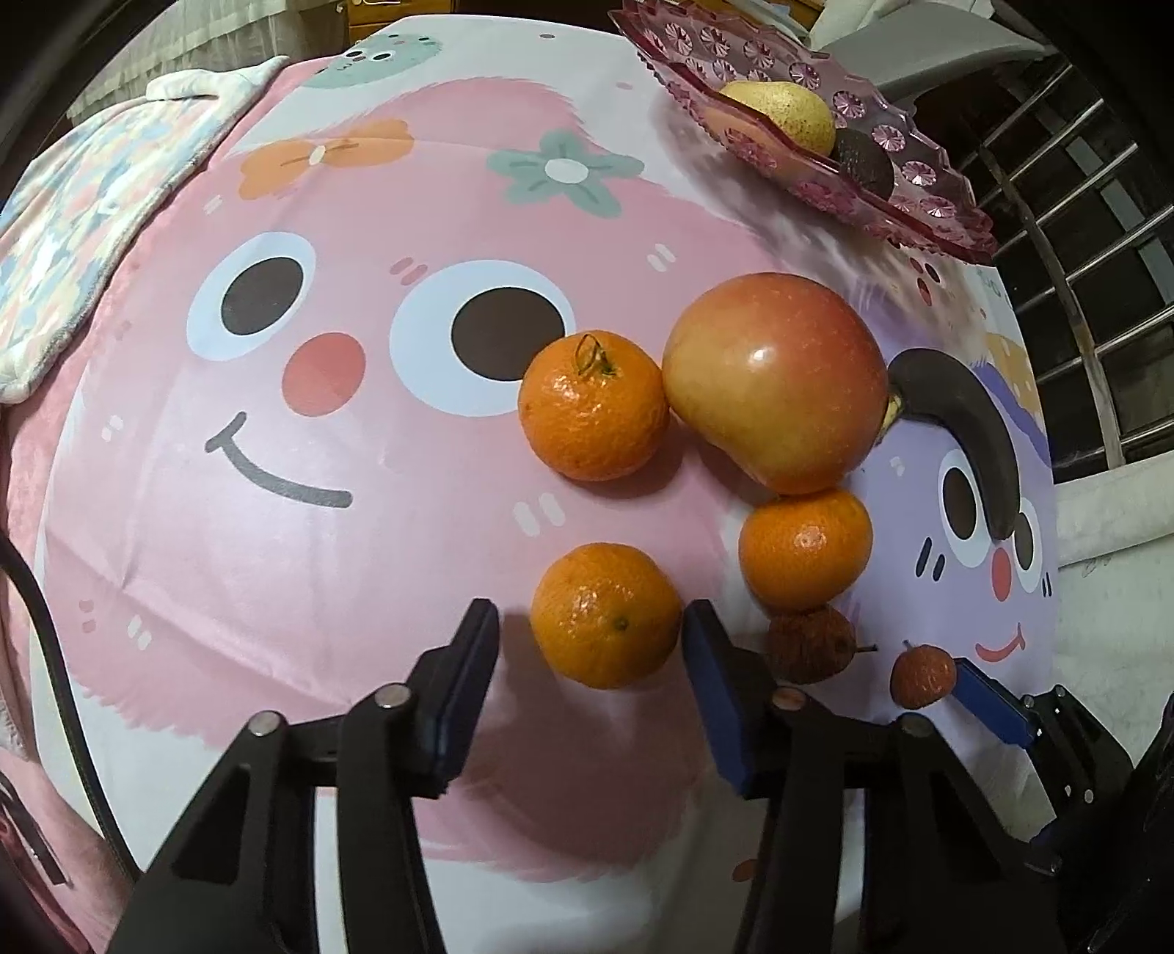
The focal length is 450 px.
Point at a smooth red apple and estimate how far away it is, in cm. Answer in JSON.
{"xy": [772, 365], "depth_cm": 9.6}
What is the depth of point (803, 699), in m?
0.073
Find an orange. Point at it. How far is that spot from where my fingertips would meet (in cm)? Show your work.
Where the fingertips would meet: at (584, 615), depth ≈ 13.1 cm
Orange: at (605, 610), depth ≈ 10.7 cm
Ahead = object depth - fingertip depth = 10.7 - 13.1 = -2.4 cm
Right of the fingertips ≈ 0.5 cm
Down from the fingertips ≈ -0.7 cm
Total distance = sqrt(ahead^2 + right^2 + down^2) = sqrt((-2.4)^2 + 0.5^2 + (-0.7)^2) = 2.5 cm
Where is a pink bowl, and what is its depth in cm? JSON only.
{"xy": [923, 216], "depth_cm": 19.5}
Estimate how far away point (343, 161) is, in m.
0.157
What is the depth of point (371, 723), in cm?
6.6
